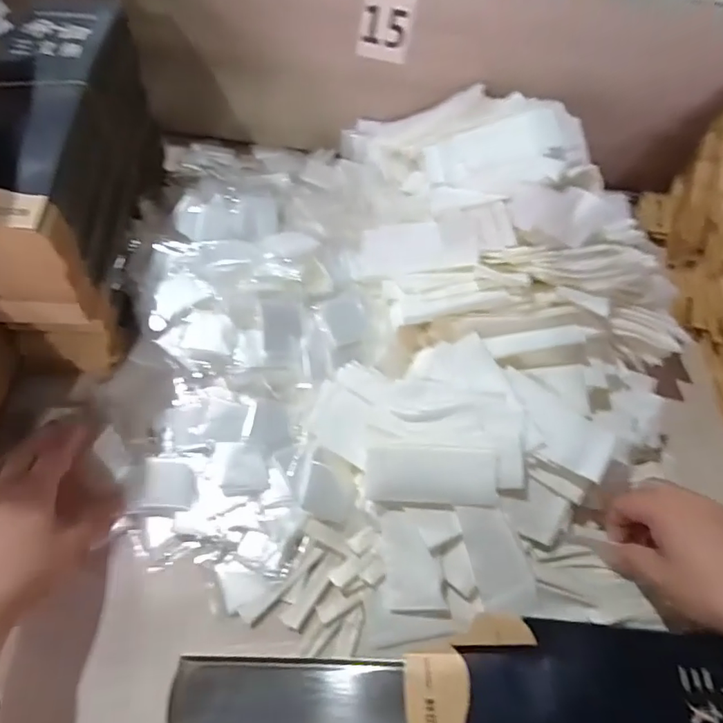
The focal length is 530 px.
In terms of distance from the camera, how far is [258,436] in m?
0.43

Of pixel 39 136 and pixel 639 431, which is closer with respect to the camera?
pixel 39 136

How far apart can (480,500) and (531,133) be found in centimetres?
30.1

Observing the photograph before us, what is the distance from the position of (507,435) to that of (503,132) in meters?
0.25

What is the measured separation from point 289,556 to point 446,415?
0.16 metres

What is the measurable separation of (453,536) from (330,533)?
9.5 cm

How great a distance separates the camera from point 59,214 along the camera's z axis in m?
0.35

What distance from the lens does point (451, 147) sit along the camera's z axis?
1.483ft

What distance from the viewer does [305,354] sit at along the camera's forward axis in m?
0.44

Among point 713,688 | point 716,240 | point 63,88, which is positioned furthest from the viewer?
point 716,240

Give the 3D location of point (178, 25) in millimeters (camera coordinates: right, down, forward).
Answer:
(-188, -346, 525)

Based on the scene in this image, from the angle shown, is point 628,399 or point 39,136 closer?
point 39,136

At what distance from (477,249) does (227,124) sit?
0.36m

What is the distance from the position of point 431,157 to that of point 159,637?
17.54 inches

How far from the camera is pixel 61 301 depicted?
0.38 metres

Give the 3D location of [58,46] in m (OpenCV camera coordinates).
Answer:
(-0.240, -0.249, 0.400)

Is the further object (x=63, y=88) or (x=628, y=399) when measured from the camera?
(x=628, y=399)

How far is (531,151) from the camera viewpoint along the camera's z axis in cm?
43.5

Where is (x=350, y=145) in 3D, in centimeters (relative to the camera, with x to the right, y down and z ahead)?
(-1.3, -25.1, 60.3)

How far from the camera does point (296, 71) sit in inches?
23.03

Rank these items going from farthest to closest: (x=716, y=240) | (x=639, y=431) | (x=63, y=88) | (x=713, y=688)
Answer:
(x=716, y=240), (x=639, y=431), (x=63, y=88), (x=713, y=688)

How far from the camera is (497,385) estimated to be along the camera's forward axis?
0.41 meters

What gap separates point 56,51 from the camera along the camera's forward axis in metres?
0.40
